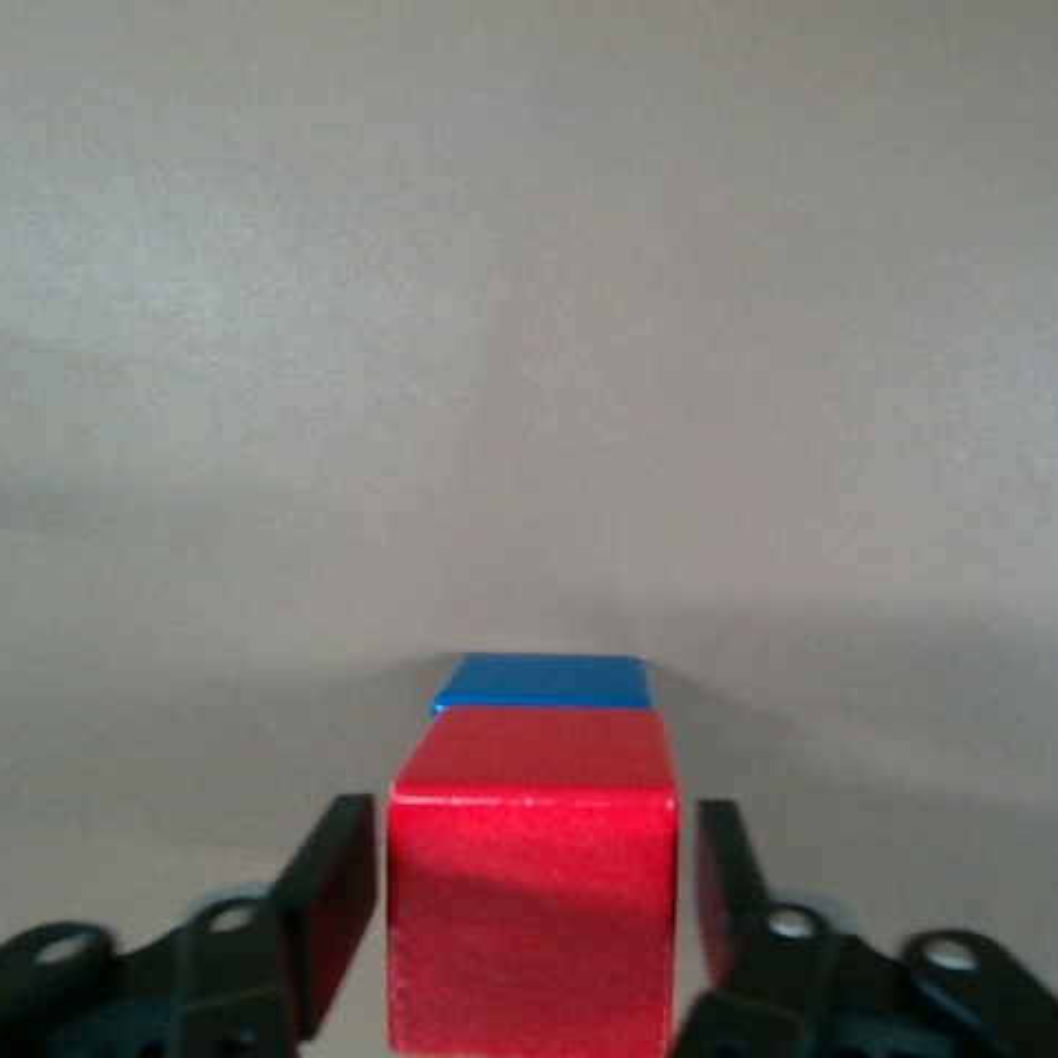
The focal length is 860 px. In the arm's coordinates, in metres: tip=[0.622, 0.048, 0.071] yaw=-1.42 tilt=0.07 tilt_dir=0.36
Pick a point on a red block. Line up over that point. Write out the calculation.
Red block: pixel (532, 907)
Going straight down, the gripper lands at: (542, 843)
Offset right in the image ≈ 0.000 m
Offset up in the image ≈ 0.001 m
Image right, in the arm's axes = (cos(yaw), sin(yaw)) = (cos(-1.42), sin(-1.42)) = (0.150, -0.989)
Image up, in the arm's axes = (-sin(yaw), cos(yaw)) = (0.989, 0.150)
Move = offset right * image right + offset up * image up = 0.000 * (0.150, -0.989) + 0.001 * (0.989, 0.150) = (0.001, 0.000) m
Goal = tip + move = (0.622, 0.048) + (0.001, 0.000) = (0.623, 0.048) m
Distance to move = sqrt(0.001^2 + 0.000^2) = 0.001 m
Lined up before the move (within 0.02 m)? 0.001 < 0.02, so yes
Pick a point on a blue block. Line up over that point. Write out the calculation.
Blue block: pixel (545, 679)
Going straight down, the gripper lands at: (542, 843)
Offset right in the image ≈ -0.003 m
Offset up in the image ≈ 0.022 m
Image right, in the arm's axes = (cos(yaw), sin(yaw)) = (cos(-1.42), sin(-1.42)) = (0.150, -0.989)
Image up, in the arm's axes = (-sin(yaw), cos(yaw)) = (0.989, 0.150)
Move = offset right * image right + offset up * image up = -0.003 * (0.150, -0.989) + 0.022 * (0.989, 0.150) = (0.021, 0.006) m
Goal = tip + move = (0.622, 0.048) + (0.021, 0.006) = (0.643, 0.054) m
Distance to move = sqrt(0.021^2 + 0.006^2) = 0.022 m
Lined up before the move (within 0.02 m)? 0.022 >= 0.02, so no
